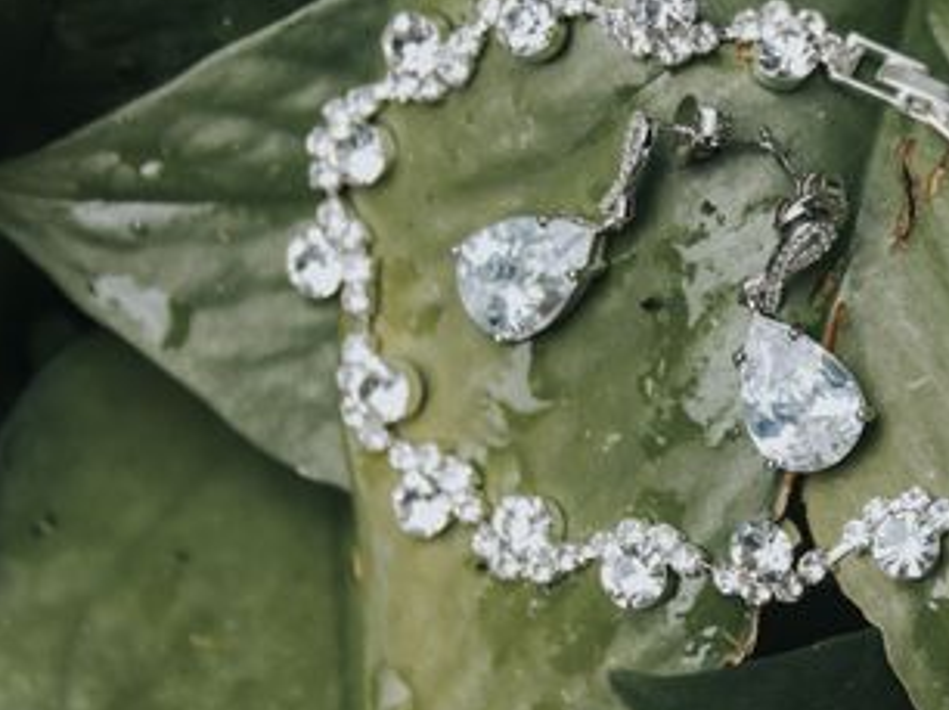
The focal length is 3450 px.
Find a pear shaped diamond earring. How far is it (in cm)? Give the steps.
Position in the image: (547, 252)
Endpoints: (472, 320), (652, 141)
Size in pixels = √((652 - 472)² + (320 - 141)²) = 254 px
Physical size ≈ 2.0 cm
Distance = focal length × physical size / size in pixels = 3450 × 2.0 / 254 = 27.2 cm
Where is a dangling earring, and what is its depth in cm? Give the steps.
Position in the image: (786, 358)
Endpoints: (764, 134), (798, 472)
Size in pixels = √((798 - 764)² + (472 - 134)²) = 340 px
Physical size ≈ 2.7 cm
Distance = focal length × physical size / size in pixels = 3450 × 2.7 / 340 = 27.4 cm
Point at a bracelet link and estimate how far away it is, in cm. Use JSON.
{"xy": [922, 97], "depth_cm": 28.1}
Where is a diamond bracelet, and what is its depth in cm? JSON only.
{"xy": [770, 351], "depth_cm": 27.0}
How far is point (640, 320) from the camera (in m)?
0.277
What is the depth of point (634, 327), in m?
0.277
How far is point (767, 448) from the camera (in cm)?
27.0
